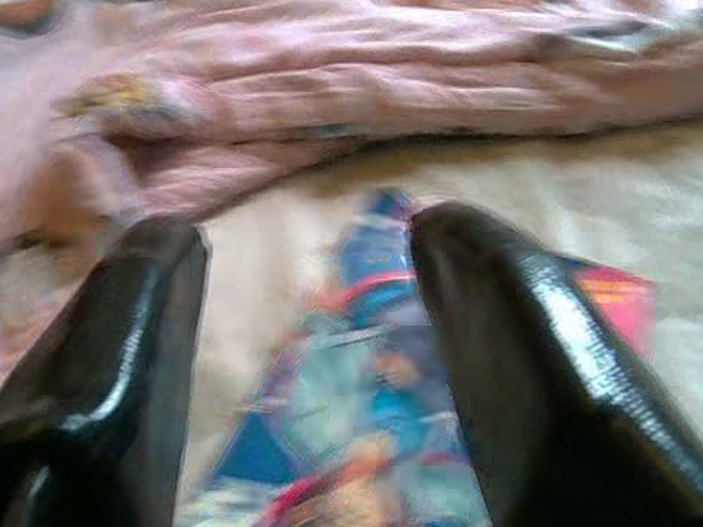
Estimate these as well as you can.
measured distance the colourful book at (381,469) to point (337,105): 9.0 inches
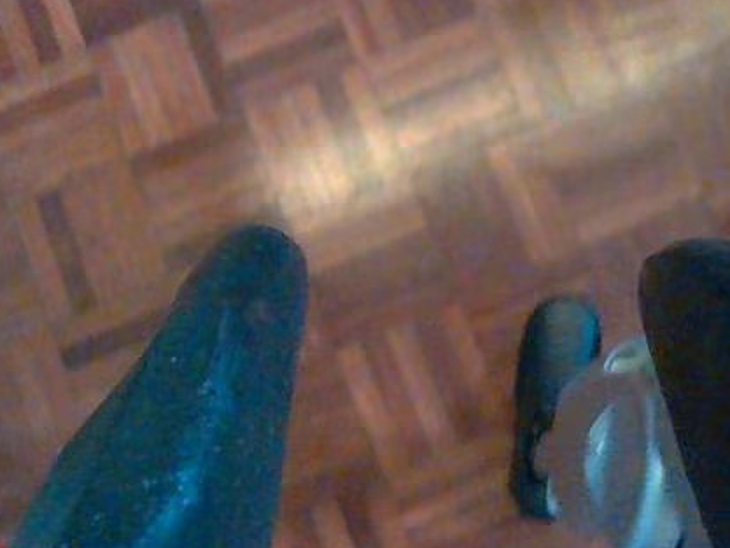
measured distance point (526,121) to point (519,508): 14.2 inches
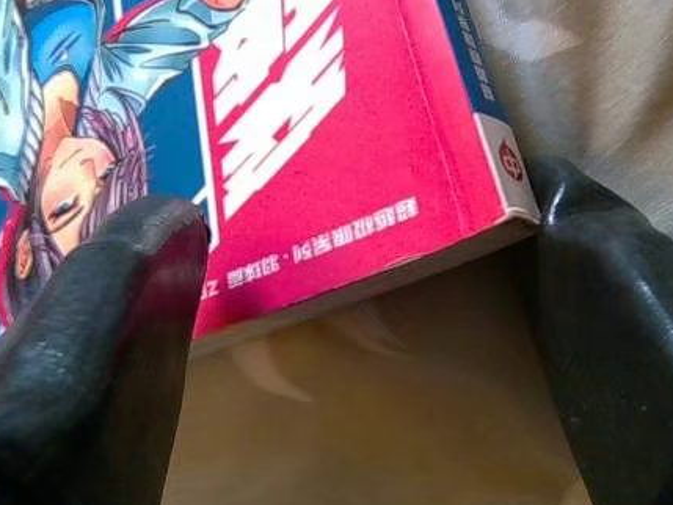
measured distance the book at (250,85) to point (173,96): 0.9 inches
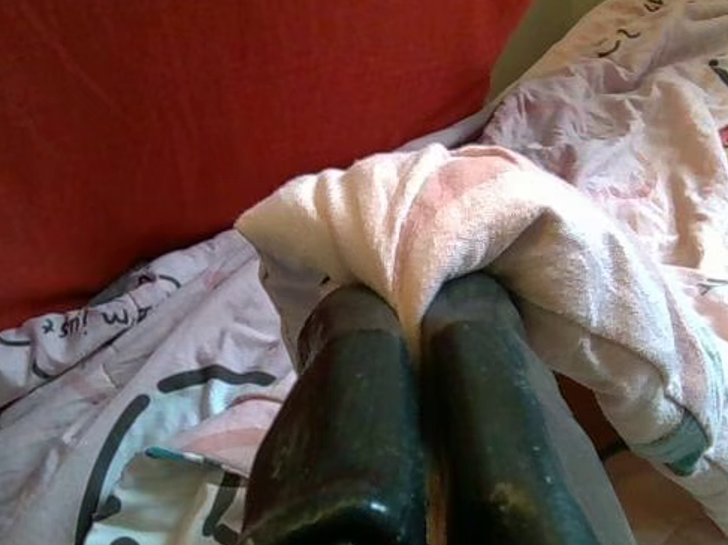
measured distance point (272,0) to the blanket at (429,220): 13.4 inches
